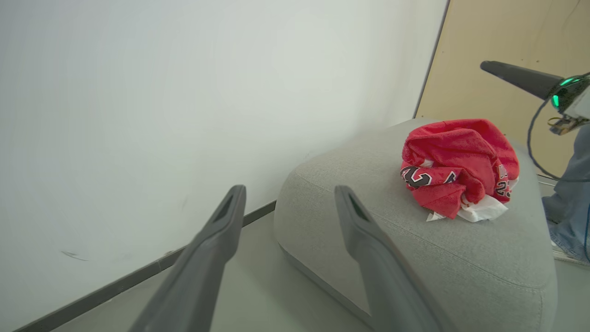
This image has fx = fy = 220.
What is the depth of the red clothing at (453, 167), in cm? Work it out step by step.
Physical size ≈ 19.2 cm
Edge pixels: (406, 182), (512, 149)
Apparent size = √((512 − 406)² + (182 − 149)²) = 111 px
Depth = focal length × physical size / apparent size = 220 × 19.2 / 111 = 38.1 cm
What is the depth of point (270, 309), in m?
0.624
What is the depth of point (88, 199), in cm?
50.1
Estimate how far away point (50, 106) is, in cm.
40.3
